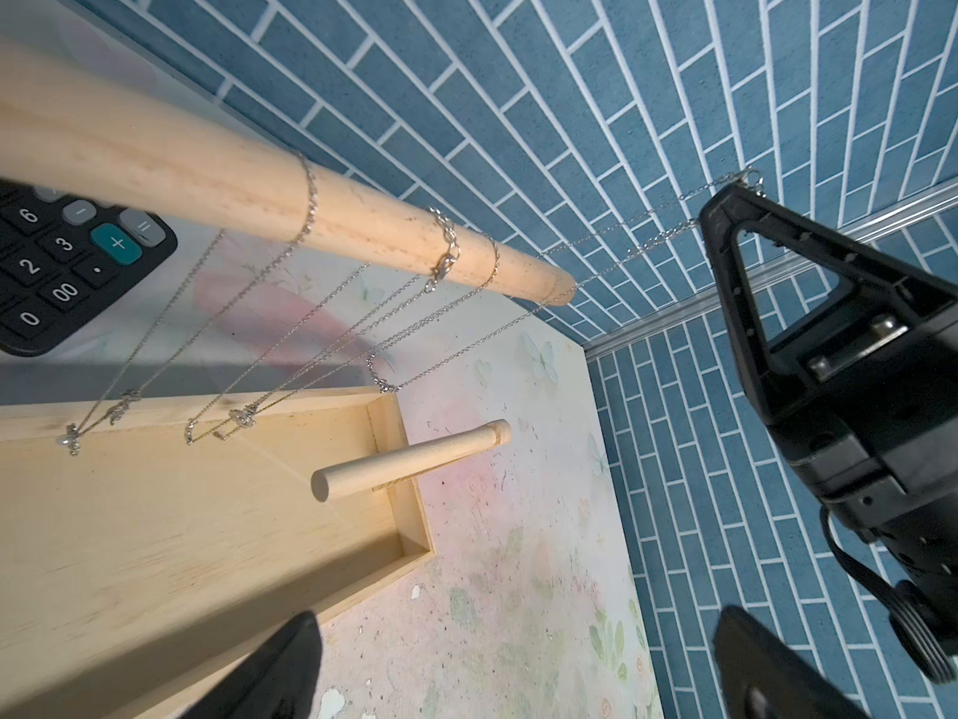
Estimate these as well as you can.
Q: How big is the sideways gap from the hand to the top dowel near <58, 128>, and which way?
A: 7cm left
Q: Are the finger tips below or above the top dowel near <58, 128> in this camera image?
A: below
